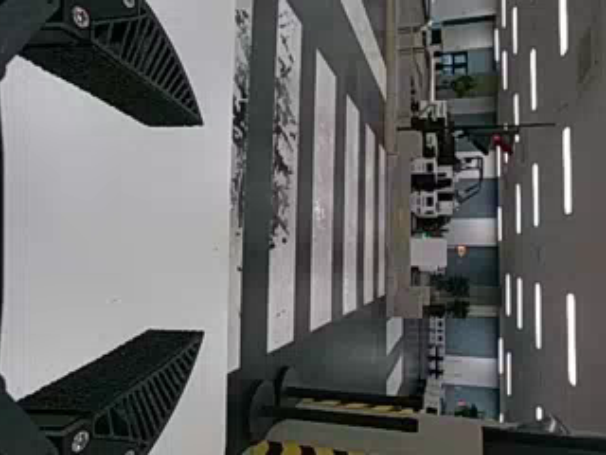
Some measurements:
- Work out how far pixel (x=31, y=211) is from the camera's viewpoint.
- From where the picture was taken, pixel (x=31, y=211) is about 0.36 m away.
- Where along the depth axis is pixel (x=599, y=237), counting from the camera?
- The distance between the camera and pixel (x=599, y=237) comes out to 4.36 m.
- Looking at this photo, what's the depth of pixel (x=396, y=418)?
- From where the picture was taken, pixel (x=396, y=418) is about 2.06 m away.
- am i right that pixel (x=366, y=283) is further from camera than pixel (x=267, y=220)
(Y/N)
- Y
- Would you say pixel (x=177, y=232) sits under 0.3 m away from the camera? (Y/N)
- N
- Find the depth of pixel (x=534, y=344).
- From the viewpoint of this photo, pixel (x=534, y=344) is 7.92 m away.
